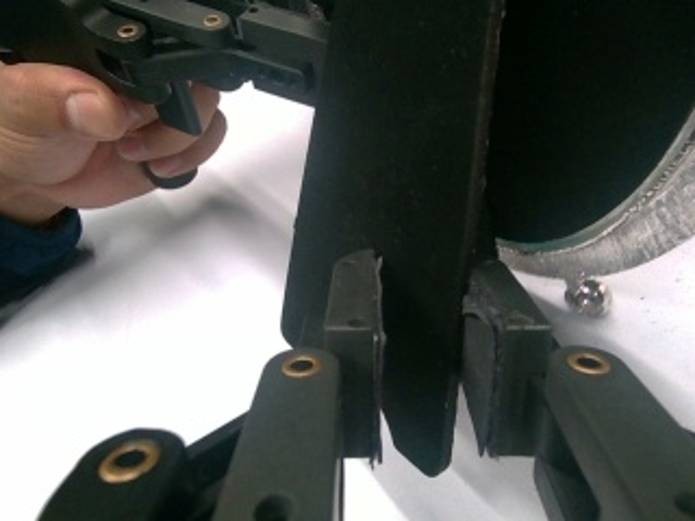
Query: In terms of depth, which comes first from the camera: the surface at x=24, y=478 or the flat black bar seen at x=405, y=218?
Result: flat black bar seen at x=405, y=218
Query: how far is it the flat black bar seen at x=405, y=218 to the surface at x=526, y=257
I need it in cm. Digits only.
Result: 5.0
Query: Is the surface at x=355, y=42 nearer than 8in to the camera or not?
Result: Yes
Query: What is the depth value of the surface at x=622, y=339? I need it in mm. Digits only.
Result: 129
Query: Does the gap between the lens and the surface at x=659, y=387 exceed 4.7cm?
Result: Yes
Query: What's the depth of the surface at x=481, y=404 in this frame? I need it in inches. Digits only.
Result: 3.0
